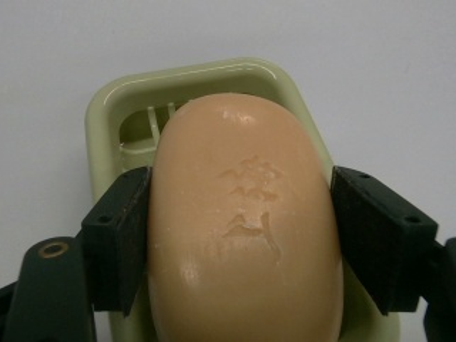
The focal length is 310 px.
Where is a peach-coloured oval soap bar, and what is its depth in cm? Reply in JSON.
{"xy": [245, 285], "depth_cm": 7.1}
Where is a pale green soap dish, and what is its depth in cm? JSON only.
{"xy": [134, 103], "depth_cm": 12.5}
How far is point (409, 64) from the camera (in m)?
0.18
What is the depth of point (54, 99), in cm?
15.4
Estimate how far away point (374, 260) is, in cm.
7.5
